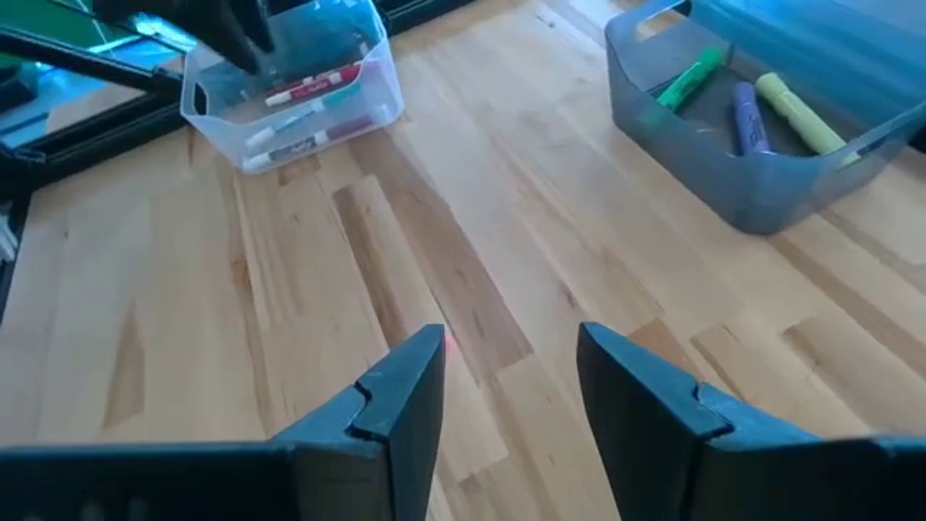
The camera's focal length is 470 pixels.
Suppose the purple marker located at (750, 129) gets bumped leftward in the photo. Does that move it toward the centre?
yes
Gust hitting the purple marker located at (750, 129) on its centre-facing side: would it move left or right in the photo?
right
